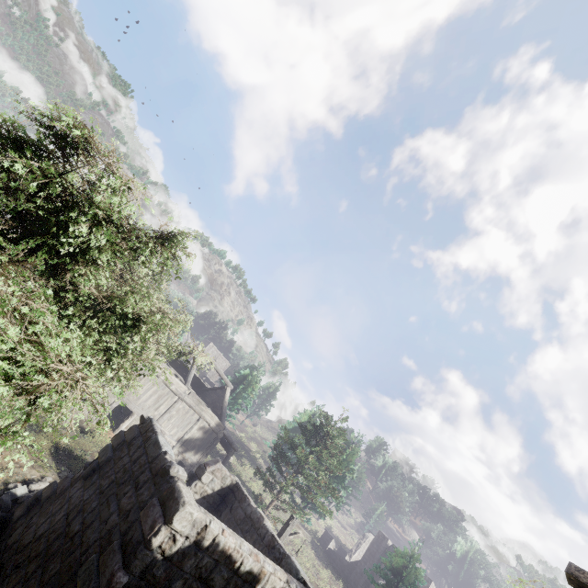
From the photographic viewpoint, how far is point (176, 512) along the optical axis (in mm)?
5367

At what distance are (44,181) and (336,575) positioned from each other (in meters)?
38.8

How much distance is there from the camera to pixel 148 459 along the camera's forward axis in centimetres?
705

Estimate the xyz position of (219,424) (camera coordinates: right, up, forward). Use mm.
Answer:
(-5961, -10423, 23406)

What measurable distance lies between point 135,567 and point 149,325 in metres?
4.15

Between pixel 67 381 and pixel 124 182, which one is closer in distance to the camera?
pixel 67 381

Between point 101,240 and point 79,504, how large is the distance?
665 centimetres

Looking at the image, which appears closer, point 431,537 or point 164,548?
point 164,548

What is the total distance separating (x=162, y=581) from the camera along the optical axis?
5312 mm

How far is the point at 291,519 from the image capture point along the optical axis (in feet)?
41.3

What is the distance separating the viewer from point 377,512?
175ft

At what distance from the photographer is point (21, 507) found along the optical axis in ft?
26.9

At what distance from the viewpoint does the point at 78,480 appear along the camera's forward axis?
26.1ft

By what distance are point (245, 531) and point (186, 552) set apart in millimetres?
5938

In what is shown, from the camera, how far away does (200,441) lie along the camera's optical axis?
22609mm

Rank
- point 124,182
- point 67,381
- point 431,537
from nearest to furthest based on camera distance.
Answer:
1. point 67,381
2. point 124,182
3. point 431,537

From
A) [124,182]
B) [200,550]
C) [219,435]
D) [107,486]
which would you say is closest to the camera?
[124,182]

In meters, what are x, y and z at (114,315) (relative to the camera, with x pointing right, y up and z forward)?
(-3.82, -0.46, 6.25)

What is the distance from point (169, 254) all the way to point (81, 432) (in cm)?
1671

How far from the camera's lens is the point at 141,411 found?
2011cm

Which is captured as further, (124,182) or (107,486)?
(107,486)

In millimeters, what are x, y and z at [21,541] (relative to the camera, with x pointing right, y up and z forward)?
(-6540, -5945, 7059)

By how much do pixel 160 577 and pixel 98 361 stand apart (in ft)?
13.2
